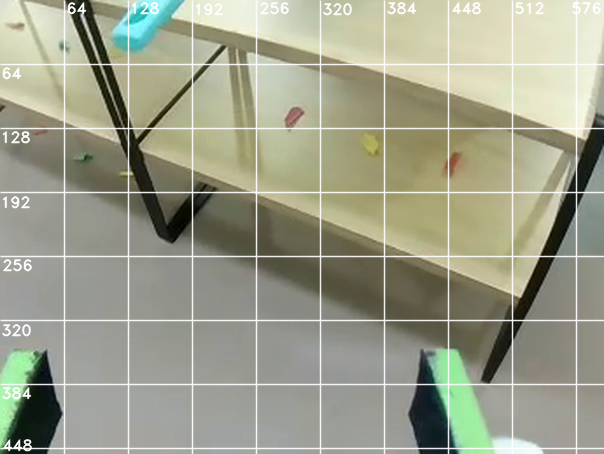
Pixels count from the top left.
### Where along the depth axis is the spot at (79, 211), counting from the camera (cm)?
77.8

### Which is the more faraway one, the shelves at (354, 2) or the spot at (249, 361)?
spot at (249, 361)

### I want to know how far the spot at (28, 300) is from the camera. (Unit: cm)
70.1

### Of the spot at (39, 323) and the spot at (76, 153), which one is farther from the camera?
spot at (76, 153)

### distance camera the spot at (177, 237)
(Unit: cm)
74.5

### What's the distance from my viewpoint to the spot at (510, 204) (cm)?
54.4

